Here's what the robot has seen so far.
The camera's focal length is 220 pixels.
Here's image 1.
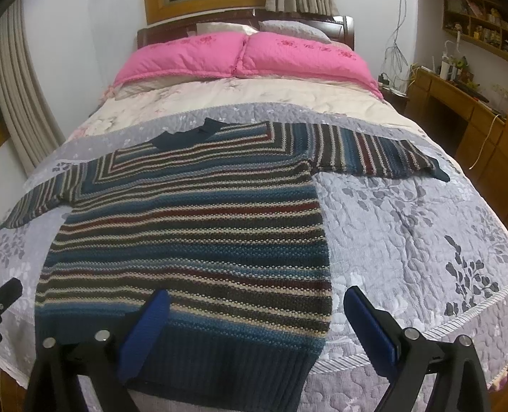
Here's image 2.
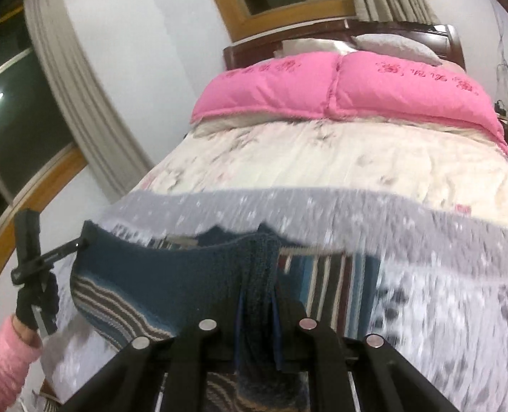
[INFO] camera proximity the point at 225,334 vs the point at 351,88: The point at 225,334
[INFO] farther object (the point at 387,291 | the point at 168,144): The point at 168,144
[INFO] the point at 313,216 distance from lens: 38 cm
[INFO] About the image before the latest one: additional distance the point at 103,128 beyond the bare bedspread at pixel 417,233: 36 cm
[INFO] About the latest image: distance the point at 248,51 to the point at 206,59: 46 cm
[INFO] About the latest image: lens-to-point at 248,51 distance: 137 cm
